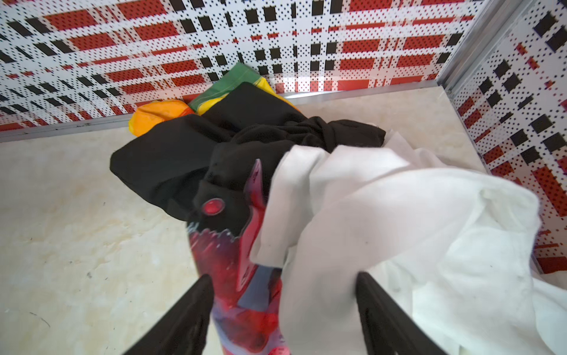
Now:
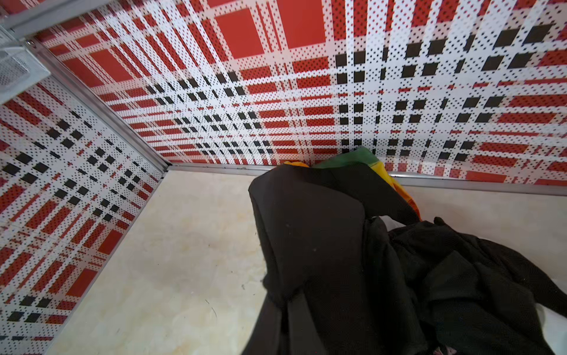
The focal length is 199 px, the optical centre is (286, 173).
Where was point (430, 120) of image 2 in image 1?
[286, 15]
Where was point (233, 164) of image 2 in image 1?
[69, 122]
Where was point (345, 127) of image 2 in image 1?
[196, 38]
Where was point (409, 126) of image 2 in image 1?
[268, 27]
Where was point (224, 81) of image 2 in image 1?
out of view
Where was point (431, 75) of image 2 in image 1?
out of view
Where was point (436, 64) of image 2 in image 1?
out of view
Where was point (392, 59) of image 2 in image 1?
out of view
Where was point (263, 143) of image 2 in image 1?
[95, 79]
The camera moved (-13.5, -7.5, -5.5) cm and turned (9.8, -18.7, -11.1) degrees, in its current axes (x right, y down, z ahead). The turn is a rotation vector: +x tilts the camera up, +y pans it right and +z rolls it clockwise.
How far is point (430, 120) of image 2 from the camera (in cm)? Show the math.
Same point in image 1: (286, 15)
Lens distortion: small, but non-square pixels can throw off triangulation
Depth ≈ 39.9 cm
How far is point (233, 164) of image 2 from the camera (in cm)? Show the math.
Same point in image 1: (69, 122)
Lens distortion: small
Corrected for the turn = (69, 122) rotated by (-9.8, 18.7, 11.1) degrees = (188, 139)
Disparity in x = 188 − 233 = -45 px
Pixels from centre = 188 − 286 = -98 px
Depth = (focal length × move right − pixels from centre × move ahead) / disparity = (199 × (-13.5) − (-98) × (-5.5)) / (-45) = (-2686.5 − 539) / (-45) = -3225.5 / (-45) = 71.7 cm
